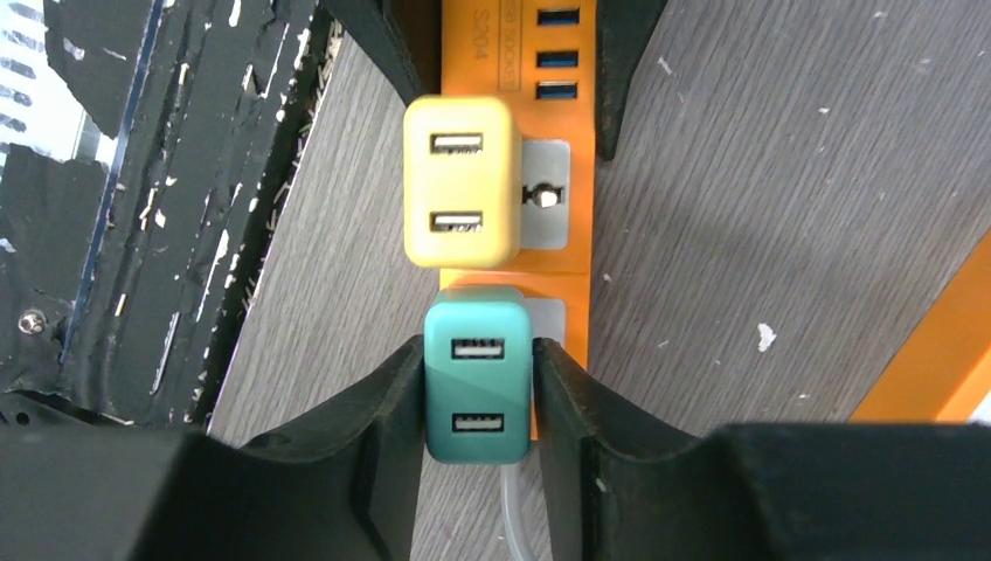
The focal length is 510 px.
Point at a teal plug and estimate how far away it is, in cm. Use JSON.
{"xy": [477, 379], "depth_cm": 11.8}
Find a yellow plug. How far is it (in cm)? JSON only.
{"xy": [462, 180], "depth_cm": 11.7}
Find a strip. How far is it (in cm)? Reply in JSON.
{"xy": [562, 263], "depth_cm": 15.9}
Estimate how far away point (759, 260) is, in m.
0.18
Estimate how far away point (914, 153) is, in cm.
17.5
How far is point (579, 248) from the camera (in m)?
0.16
